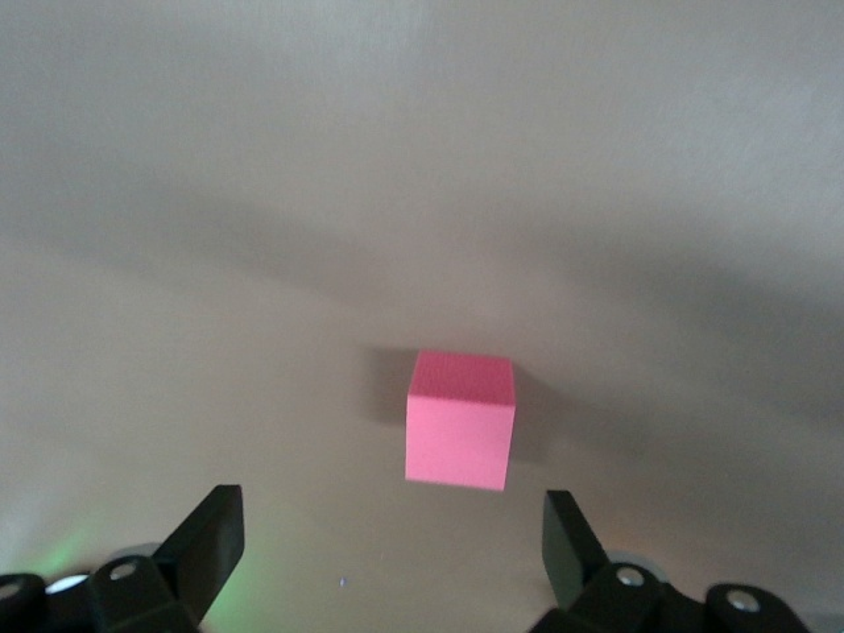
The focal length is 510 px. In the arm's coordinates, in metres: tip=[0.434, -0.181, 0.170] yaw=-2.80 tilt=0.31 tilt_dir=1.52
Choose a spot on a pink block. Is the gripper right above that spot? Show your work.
Pink block: pixel (462, 396)
Spot straight below the gripper: (442, 317)
Gap right in the image ≈ 0.016 m
Gap up in the image ≈ -0.028 m
Image right, in the arm's axes = (cos(yaw), sin(yaw)) = (cos(-2.80), sin(-2.80)) = (-0.942, -0.335)
Image up, in the arm's axes = (-sin(yaw), cos(yaw)) = (0.335, -0.942)
Move = gap right × image right + gap up × image up = 0.016 × (-0.942, -0.335) + (-0.028) × (0.335, -0.942) = (-0.024, 0.021) m
Target = tip + move = (0.434, -0.181) + (-0.024, 0.021) = (0.410, -0.160) m
Length of the move = √((-0.024)² + 0.021²) = 0.032 m
Lined up (within 0.02 m)? 0.032 ≥ 0.02, so no
